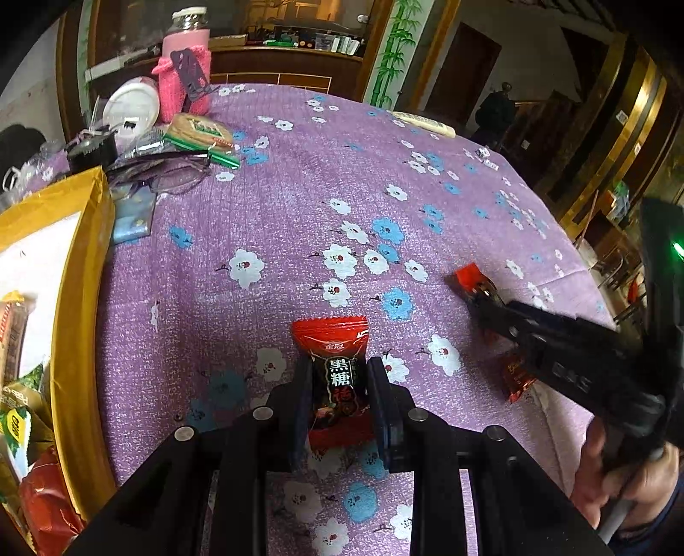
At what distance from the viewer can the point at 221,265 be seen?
15.4 cm

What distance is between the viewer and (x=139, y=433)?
0.089 meters

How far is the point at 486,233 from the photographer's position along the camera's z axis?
258mm

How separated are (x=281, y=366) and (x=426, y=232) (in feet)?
0.575

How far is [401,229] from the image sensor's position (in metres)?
0.218

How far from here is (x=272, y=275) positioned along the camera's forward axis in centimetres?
15.9

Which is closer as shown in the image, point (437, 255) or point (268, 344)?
point (268, 344)

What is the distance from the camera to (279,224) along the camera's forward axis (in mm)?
185

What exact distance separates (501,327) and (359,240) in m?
0.121

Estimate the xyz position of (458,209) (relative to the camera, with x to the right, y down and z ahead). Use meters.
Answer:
(0.139, -0.099, 0.269)

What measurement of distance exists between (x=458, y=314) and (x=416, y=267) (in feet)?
0.158

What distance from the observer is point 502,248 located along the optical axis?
0.824 feet

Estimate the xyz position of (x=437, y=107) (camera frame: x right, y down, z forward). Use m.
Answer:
(1.700, -3.201, 3.396)

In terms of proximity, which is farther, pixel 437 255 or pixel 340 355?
pixel 437 255

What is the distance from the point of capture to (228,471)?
51mm

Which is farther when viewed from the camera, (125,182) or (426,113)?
(426,113)

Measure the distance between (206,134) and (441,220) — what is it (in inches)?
9.97

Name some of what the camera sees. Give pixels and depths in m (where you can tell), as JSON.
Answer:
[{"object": "yellow box", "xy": [79, 299]}, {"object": "purple flowered tablecloth", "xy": [299, 192], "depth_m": 0.212}, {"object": "pink bottle", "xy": [173, 91]}, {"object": "biscuit pack", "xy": [200, 132], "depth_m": 0.195}]
